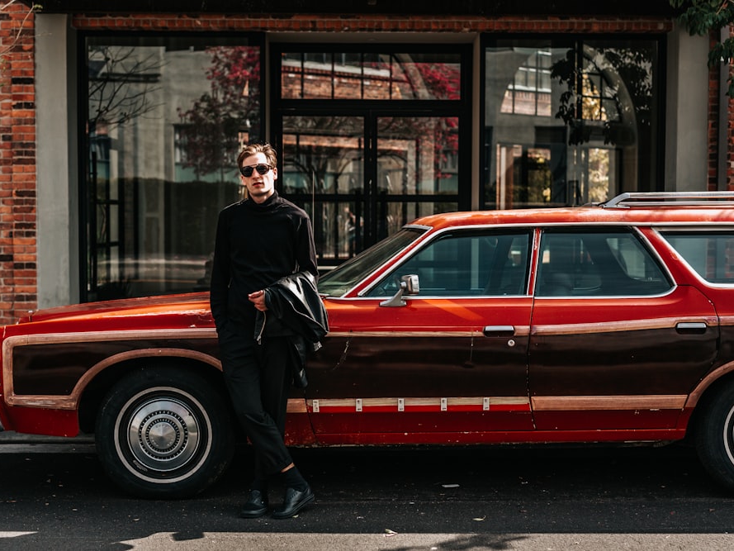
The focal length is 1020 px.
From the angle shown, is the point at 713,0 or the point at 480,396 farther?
the point at 713,0

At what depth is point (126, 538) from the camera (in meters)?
5.13

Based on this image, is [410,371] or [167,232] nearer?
[410,371]

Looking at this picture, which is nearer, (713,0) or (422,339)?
(422,339)

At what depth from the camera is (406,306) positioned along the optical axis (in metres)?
5.77

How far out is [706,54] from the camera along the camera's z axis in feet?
33.4

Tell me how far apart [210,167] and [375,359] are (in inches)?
207

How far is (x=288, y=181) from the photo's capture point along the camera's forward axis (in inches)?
426

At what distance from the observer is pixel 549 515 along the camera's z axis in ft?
18.2

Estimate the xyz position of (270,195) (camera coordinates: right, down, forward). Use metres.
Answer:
(-0.52, -0.43, 5.54)

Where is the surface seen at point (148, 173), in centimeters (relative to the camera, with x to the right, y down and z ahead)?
(-224, -104, 1045)

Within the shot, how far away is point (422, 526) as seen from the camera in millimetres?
5312

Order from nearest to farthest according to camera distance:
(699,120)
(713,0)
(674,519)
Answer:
(674,519) < (713,0) < (699,120)

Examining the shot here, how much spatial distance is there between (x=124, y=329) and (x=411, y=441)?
175 cm

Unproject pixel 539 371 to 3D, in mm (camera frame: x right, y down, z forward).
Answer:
(969, 538, 5721)

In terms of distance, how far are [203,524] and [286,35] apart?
632cm

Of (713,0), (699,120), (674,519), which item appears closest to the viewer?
(674,519)

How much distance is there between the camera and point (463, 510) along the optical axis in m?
5.61

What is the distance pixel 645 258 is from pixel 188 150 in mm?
5785

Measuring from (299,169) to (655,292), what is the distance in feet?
18.6

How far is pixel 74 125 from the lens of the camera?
10201 millimetres

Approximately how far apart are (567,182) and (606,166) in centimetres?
45

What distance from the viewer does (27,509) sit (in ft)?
18.6
